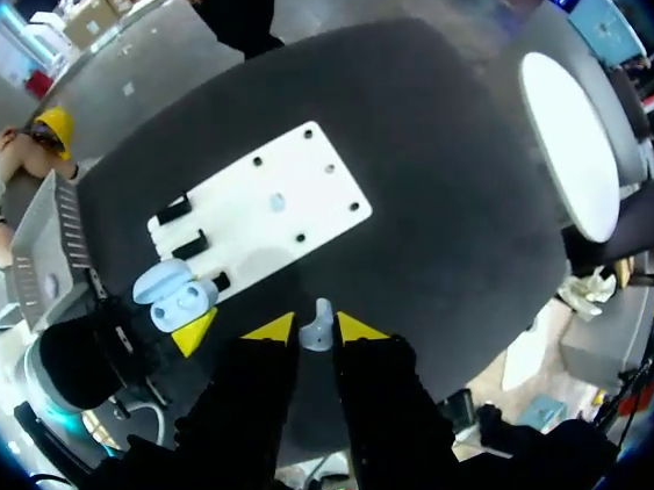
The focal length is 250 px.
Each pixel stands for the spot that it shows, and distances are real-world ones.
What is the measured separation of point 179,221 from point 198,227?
34mm

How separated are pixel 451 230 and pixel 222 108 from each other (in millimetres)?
400

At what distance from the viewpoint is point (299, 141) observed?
0.320 meters

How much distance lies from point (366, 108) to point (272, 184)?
0.184 m

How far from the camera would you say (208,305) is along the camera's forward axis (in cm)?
14.2

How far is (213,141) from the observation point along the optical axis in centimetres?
32.0

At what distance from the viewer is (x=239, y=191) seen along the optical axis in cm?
31.4

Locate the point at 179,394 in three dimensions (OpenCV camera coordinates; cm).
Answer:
(-24.0, 25.1, 29.5)

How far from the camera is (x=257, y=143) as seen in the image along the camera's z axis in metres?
0.322

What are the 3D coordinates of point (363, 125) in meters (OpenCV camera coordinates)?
(0.053, -0.174, 0.329)

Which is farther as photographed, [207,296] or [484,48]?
[484,48]

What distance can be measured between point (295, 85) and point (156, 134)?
25.4 centimetres

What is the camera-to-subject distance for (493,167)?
0.332m

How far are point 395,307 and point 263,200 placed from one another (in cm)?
22.9

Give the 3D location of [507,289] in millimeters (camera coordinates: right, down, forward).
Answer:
(299, 80, 326)

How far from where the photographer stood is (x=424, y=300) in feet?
1.057

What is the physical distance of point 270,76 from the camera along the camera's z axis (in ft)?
1.075

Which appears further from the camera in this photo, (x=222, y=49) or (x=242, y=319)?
(x=222, y=49)

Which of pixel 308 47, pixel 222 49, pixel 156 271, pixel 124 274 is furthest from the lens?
pixel 222 49

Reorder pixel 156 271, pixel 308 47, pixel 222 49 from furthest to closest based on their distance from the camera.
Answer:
pixel 222 49 > pixel 308 47 > pixel 156 271

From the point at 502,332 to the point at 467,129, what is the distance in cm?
35.3

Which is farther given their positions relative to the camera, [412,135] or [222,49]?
[222,49]

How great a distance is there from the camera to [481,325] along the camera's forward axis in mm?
323
